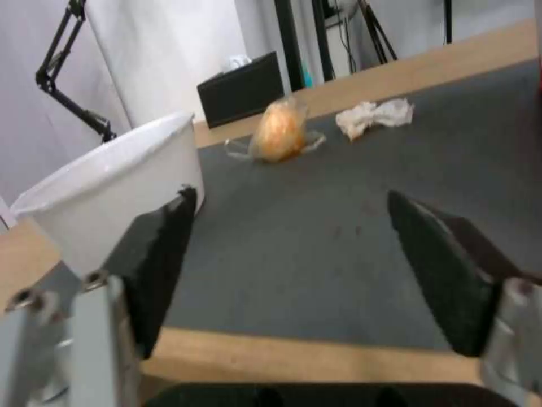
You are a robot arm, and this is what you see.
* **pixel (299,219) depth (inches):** 12
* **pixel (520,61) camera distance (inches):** 16
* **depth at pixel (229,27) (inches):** 32
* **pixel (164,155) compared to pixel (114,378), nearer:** pixel (114,378)
